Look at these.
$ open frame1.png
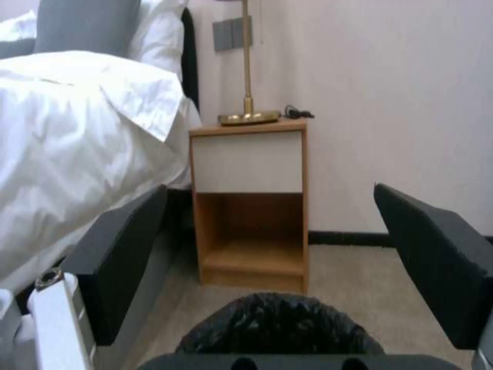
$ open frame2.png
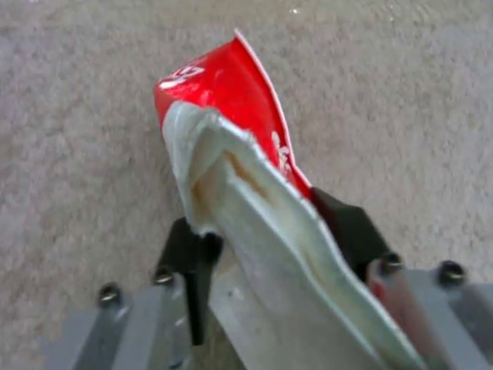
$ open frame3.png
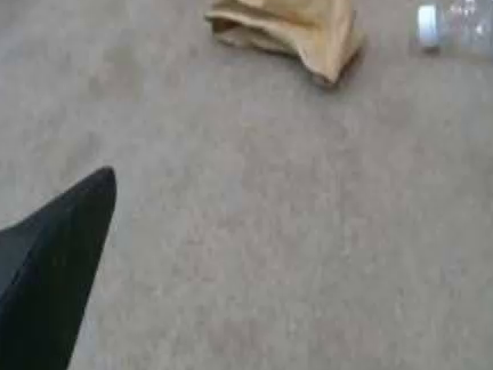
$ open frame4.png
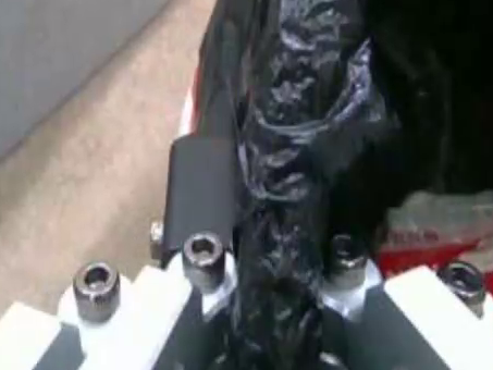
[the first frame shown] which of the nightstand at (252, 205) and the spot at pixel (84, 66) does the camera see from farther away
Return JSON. {"value": "nightstand at (252, 205)"}
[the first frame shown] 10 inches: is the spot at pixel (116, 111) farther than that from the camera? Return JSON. {"value": true}
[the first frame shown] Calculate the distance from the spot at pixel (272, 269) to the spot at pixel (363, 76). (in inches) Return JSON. {"value_in": 26.2}
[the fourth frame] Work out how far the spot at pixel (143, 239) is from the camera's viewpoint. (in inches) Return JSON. {"value_in": 19.6}
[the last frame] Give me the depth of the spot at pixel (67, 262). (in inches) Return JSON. {"value_in": 19.2}
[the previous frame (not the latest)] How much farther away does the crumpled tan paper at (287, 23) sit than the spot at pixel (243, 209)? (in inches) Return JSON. {"value_in": 4.0}
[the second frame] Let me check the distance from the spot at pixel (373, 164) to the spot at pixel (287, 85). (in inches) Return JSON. {"value_in": 2.3}
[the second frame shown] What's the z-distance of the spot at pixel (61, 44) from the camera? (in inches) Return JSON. {"value_in": 5.6}
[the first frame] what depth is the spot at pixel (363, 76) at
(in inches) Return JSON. {"value_in": 38.6}
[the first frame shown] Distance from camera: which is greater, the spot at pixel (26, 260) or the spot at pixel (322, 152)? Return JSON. {"value": "spot at pixel (322, 152)"}
